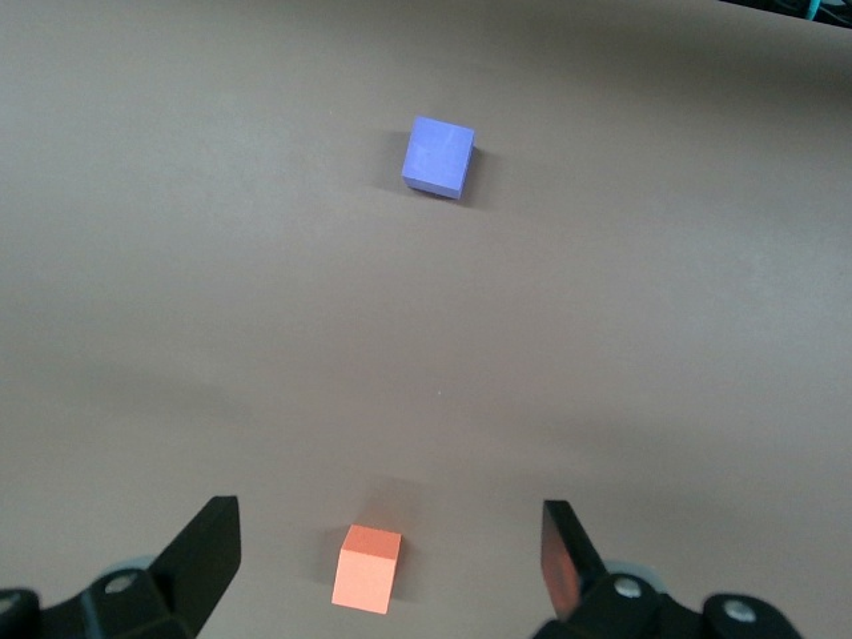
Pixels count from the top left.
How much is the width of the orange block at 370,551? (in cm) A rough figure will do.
6cm
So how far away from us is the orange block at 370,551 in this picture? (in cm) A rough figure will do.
56cm
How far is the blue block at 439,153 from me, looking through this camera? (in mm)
499mm
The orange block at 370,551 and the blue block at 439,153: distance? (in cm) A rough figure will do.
42cm
